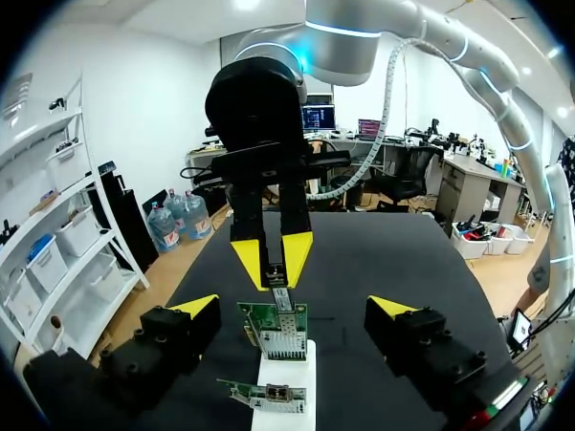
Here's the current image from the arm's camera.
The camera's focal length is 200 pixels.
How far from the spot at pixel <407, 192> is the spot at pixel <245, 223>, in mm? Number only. 1830
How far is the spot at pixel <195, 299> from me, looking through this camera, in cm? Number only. 34.8
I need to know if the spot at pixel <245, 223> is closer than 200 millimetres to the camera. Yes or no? Yes
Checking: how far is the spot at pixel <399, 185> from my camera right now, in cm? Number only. 156.4
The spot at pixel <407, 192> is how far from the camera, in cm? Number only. 158.5
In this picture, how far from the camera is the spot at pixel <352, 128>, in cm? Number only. 255.2
